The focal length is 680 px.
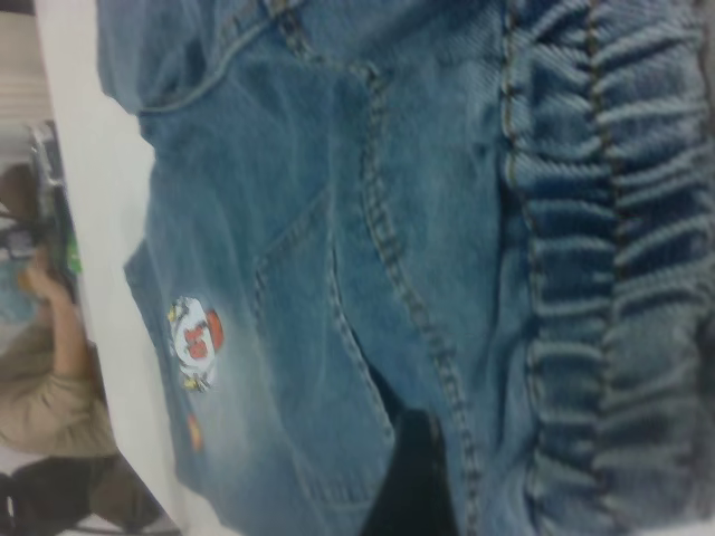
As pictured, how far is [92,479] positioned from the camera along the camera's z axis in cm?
190.0

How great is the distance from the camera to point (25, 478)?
182.7cm

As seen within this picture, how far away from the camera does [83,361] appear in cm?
179.5

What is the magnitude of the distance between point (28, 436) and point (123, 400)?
4.299ft

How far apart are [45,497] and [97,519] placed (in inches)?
5.87

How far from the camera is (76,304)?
176.4cm

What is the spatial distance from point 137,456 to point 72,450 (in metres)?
1.346

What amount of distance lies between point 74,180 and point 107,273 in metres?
0.131

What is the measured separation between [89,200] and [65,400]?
1305mm

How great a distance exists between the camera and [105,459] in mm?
1960

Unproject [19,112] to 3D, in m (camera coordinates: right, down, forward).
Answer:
(-0.456, -0.222, 0.944)

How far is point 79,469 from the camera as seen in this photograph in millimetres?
1901

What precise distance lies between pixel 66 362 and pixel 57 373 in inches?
1.81

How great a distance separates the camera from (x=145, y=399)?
64.6 centimetres

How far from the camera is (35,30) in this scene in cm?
95.3

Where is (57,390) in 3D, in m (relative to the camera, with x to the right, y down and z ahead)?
(-0.778, 0.310, 1.817)

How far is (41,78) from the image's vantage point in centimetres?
93.1

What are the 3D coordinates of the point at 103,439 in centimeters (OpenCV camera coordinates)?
(-69.7, 46.7, 192.7)
